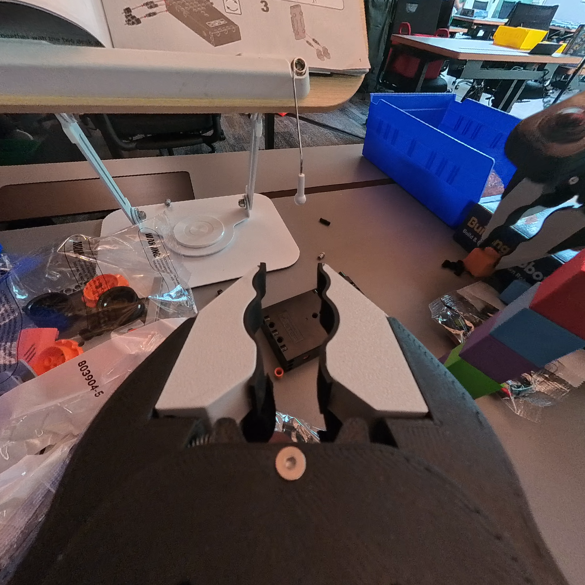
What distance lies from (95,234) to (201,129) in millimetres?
1135

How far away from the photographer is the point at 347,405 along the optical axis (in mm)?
67

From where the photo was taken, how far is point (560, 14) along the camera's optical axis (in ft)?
10.988

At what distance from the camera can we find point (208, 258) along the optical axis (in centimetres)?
29.0

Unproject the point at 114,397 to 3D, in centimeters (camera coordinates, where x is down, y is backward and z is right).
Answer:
(2.8, -6.6, -4.8)

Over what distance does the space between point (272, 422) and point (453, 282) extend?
0.881 feet

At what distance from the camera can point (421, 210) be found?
404mm

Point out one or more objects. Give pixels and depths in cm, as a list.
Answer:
- blue bin (427, 158): 37.7 cm
- open instruction booklet (237, 28): 17.0 cm
- flat black box-shaped module (294, 329): 21.7 cm
- grey table (364, 221): 37.0 cm
- tiny orange peg (278, 372): 21.4 cm
- white book stand (221, 246): 29.8 cm

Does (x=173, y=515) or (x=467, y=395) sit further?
(x=467, y=395)

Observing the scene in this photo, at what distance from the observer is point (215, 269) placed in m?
0.280

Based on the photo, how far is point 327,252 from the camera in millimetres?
320

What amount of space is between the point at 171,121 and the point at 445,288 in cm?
131.3

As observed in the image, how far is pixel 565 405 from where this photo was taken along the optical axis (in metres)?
0.218

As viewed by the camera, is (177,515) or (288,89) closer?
(177,515)

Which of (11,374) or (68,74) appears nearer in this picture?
(68,74)

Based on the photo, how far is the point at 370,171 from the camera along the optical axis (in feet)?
1.568

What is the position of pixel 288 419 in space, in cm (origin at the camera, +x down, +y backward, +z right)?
(9.3, -18.1, -0.3)

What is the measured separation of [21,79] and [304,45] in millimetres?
182
